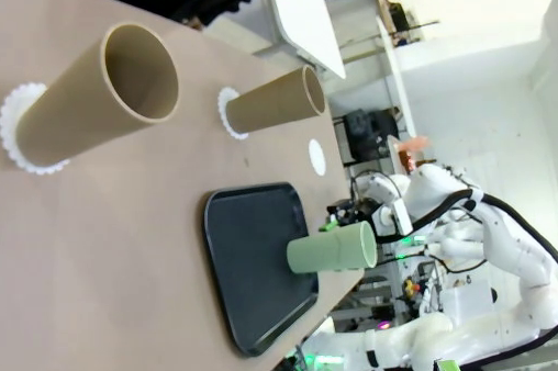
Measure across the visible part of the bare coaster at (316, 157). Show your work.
True span: about 9.4 cm
Opposite edges: (312, 139), (321, 174)
Span in the image = sqrt((321 - 312)^2 + (174 - 139)^2) = 36 px
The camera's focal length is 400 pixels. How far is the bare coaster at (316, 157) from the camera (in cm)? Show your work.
Distance from the camera = focal length * true span / span in the image = 400 * 9.4 / 36 = 104.4 cm
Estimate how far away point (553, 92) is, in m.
3.661
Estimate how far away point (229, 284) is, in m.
0.588
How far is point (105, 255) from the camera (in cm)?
39.3
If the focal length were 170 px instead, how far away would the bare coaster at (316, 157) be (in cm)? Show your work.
Distance from the camera = focal length * true span / span in the image = 170 * 9.4 / 36 = 44.4 cm
